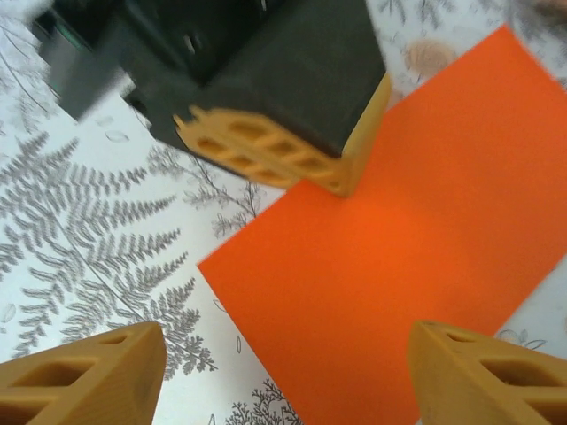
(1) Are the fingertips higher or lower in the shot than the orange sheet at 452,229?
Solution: lower
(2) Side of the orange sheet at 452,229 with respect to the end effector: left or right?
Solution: right
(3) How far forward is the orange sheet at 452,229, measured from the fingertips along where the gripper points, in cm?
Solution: 5.3
